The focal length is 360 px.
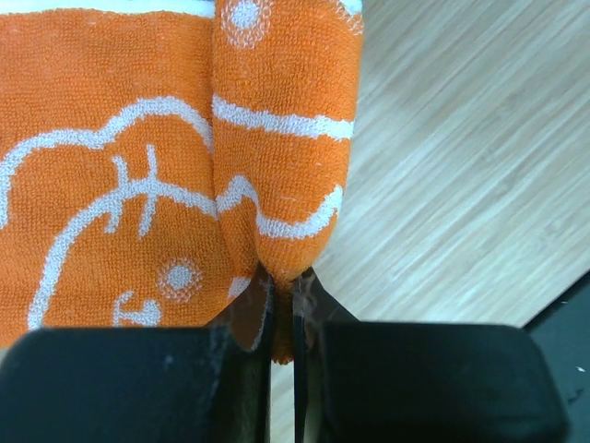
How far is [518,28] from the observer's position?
150mm

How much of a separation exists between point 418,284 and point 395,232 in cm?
2.9

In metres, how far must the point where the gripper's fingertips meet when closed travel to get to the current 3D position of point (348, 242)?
0.03

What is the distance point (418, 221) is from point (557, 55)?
3.57 inches

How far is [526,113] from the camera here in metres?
0.16

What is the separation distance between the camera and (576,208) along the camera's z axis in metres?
0.17

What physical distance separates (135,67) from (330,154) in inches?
3.38

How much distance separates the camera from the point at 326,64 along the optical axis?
0.383 feet

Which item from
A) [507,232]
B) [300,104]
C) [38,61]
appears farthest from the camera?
[507,232]

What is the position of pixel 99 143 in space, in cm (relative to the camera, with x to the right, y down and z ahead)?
(-7.9, -3.2, 14.3)

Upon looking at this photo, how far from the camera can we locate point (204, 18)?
0.459 ft

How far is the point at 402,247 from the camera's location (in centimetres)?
16.7

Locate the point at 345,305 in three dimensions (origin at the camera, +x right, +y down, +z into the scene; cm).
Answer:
(2.3, 3.8, 17.1)

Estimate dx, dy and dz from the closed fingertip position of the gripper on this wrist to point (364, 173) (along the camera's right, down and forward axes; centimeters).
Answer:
(3.3, -4.0, 0.9)

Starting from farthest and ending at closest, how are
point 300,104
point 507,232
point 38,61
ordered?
point 507,232, point 38,61, point 300,104

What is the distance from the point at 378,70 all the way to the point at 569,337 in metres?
0.16

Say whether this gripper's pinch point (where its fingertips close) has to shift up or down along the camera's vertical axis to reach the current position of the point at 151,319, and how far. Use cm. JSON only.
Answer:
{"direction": "down", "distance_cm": 2.2}

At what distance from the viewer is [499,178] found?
0.533ft

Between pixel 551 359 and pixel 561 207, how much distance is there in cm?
7.9

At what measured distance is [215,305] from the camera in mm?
154

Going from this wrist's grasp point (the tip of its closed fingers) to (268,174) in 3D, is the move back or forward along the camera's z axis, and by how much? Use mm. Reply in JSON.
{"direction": "back", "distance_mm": 28}

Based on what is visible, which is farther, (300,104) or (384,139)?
(384,139)

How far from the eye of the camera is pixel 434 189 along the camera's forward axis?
0.16 meters

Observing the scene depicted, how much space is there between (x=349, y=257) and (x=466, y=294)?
0.201 feet

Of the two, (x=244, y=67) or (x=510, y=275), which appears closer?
(x=244, y=67)

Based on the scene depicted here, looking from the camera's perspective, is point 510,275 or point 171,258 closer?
point 171,258

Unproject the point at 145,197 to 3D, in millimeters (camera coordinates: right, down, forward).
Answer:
(-61, -11, 147)
